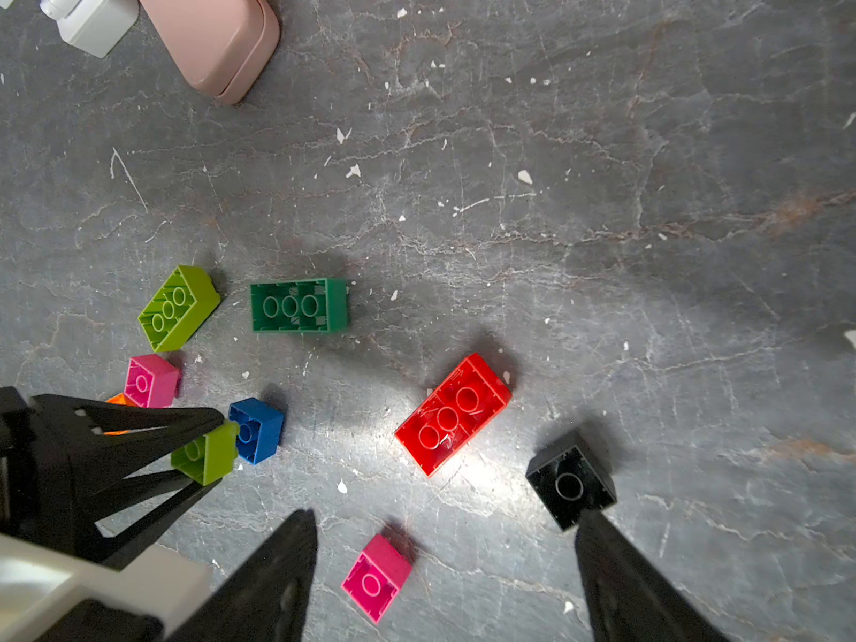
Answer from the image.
<question>With the gripper at the image centre, which of its sides is more likely to bump the blue brick at (258, 418), right or left?
A: left
B: right</question>
<answer>A</answer>
<question>Should a stitched panorama frame go on the left or right edge to reveal more space on the blue brick at (258, 418)'s side of the gripper?
A: left
B: right</question>
<answer>A</answer>
